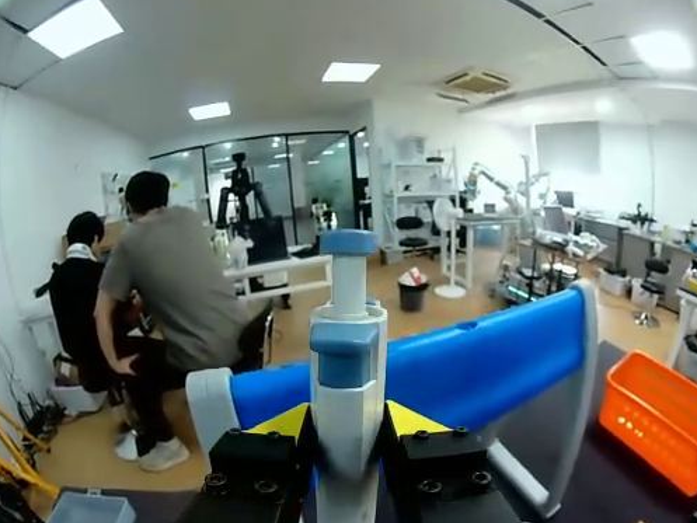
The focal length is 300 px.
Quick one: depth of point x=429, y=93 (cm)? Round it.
401 cm.
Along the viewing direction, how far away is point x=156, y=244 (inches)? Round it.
36 in.
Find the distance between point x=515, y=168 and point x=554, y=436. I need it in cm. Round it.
625 cm.
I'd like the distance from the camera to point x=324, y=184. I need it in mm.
5794 mm.
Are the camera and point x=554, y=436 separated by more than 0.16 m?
Yes.
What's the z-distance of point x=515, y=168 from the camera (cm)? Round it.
525 cm.
